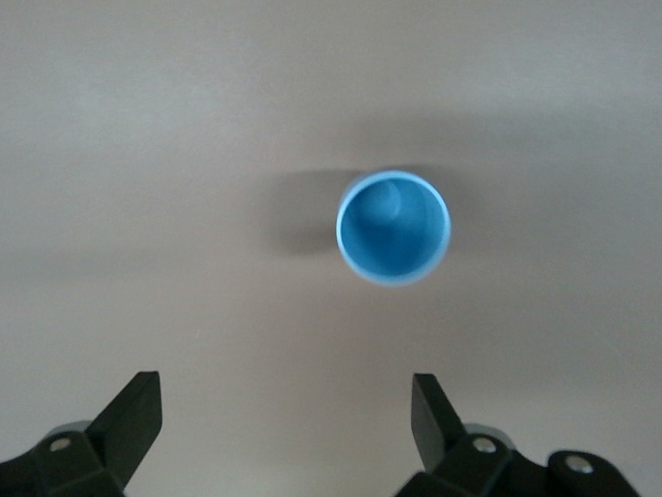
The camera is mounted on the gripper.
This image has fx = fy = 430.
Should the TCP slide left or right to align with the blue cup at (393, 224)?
Confirmed: right.
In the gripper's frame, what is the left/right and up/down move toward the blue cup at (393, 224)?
It's 3.3 in to the right and 2.1 in up in the gripper's frame.
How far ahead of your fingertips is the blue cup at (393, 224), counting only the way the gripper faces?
The blue cup at (393, 224) is 9.0 in ahead.
